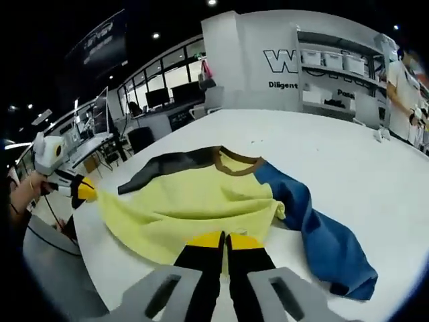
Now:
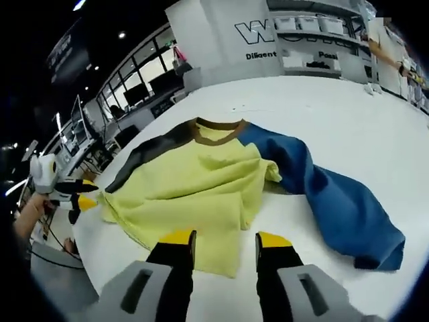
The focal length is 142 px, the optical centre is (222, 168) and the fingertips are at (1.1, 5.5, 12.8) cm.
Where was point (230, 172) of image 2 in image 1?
[245, 205]
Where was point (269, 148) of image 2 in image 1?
[280, 190]
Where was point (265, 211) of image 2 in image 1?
[269, 241]
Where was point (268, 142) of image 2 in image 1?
[280, 185]
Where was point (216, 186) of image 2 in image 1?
[231, 216]
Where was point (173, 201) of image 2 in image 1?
[186, 221]
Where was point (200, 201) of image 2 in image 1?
[213, 227]
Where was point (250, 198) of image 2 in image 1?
[259, 231]
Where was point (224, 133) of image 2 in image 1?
[243, 165]
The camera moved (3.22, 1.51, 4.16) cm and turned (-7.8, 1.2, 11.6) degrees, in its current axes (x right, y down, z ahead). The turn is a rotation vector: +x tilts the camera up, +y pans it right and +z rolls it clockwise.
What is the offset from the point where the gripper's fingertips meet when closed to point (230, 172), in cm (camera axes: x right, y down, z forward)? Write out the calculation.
In image 1: (245, 205)
Lens distortion: too large to triangulate
Estimated depth: about 18.3 cm
Right of the camera = (x - centre x) * depth / focal length = (230 - 222) * 18.3 / 142 = 1.0 cm
Down from the camera = (y - centre y) * depth / focal length = (172 - 168) * 18.3 / 142 = 0.5 cm
Offset = (right, down, depth) - fingertips = (1.0, 0.5, 18.3) - (1.1, 5.5, 12.8) = (-0.1, -5.0, 5.5) cm
Between the fingers? no
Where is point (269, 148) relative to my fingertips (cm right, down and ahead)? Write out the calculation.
In image 1: (280, 190)
Lens distortion: too large to triangulate
Estimated depth: about 18.7 cm
Right of the camera: about 6.5 cm
Down from the camera: about -2.7 cm
Offset = (right, down, depth) - fingertips = (6.5, -2.7, 18.7) - (1.1, 5.5, 12.8) = (5.4, -8.2, 5.9) cm
Between the fingers? no
